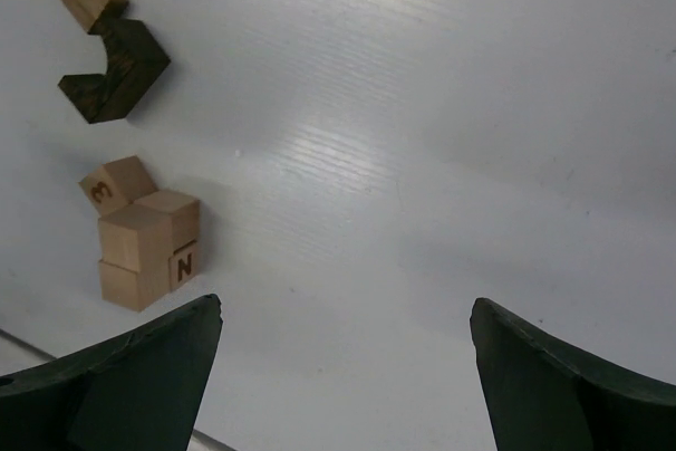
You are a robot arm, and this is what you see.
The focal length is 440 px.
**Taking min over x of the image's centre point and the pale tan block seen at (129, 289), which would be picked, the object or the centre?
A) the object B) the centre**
A) the object

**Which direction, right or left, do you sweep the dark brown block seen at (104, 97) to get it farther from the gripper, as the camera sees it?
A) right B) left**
B) left

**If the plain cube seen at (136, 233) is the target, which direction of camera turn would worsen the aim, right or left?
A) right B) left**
A) right

